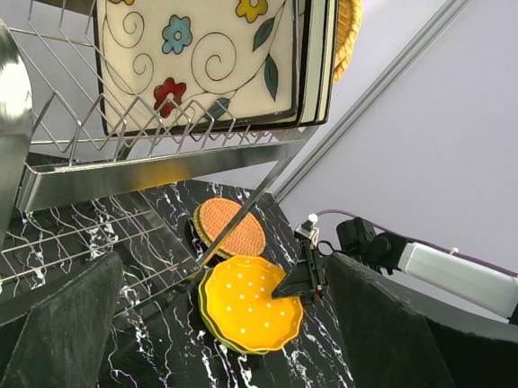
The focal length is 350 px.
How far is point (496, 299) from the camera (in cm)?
47.6
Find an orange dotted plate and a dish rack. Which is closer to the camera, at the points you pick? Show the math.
Orange dotted plate: at (259, 322), depth ~ 67.4 cm
Dish rack: at (29, 98), depth ~ 15.7 cm
Depths: 15.7 < 67.4
Answer: dish rack
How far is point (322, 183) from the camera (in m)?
1.03
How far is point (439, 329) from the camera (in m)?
0.07
